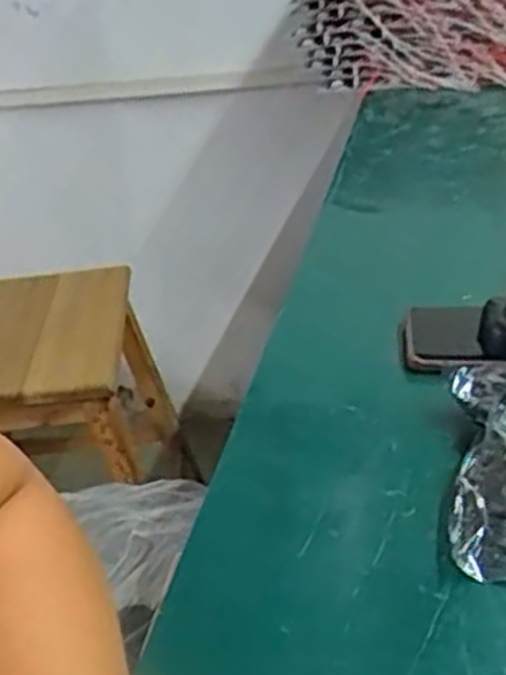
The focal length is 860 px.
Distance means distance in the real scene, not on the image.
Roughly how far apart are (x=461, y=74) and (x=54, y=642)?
3.354 ft

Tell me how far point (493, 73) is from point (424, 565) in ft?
2.927

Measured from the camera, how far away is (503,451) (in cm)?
43.8

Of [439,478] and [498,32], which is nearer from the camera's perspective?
[439,478]

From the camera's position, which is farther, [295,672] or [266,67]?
[266,67]

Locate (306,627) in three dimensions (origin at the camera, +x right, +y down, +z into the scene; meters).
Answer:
(0.023, 0.124, 0.360)

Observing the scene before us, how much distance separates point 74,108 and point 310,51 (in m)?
0.531

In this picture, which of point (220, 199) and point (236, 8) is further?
point (220, 199)

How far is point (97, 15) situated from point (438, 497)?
4.085 feet

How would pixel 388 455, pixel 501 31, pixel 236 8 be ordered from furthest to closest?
pixel 236 8 → pixel 501 31 → pixel 388 455

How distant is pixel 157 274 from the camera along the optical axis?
1.689 meters

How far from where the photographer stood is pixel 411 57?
1158 mm

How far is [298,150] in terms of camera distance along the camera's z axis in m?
1.365

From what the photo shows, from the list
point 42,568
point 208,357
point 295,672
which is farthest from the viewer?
point 208,357

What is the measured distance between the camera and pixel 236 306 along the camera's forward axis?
1.647m

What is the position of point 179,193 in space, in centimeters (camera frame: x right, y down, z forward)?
(-13.5, -25.2, 158.7)

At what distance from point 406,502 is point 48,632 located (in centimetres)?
21.4

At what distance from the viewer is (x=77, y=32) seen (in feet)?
4.924

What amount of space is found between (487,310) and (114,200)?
3.914 feet

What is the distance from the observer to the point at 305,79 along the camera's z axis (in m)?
1.269

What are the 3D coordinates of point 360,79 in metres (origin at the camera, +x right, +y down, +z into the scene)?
(0.135, -0.326, 1.183)

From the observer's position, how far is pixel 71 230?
169.8cm

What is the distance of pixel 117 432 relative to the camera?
1.039 meters
